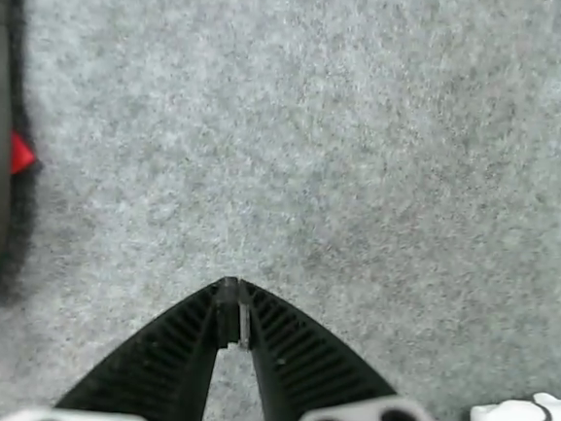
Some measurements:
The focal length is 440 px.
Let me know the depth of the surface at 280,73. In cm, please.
15.6 centimetres.

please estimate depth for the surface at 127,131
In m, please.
0.151 metres.

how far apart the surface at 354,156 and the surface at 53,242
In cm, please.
11.0 centimetres.

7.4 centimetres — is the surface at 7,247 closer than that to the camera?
Nope.

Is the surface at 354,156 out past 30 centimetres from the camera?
Nope.

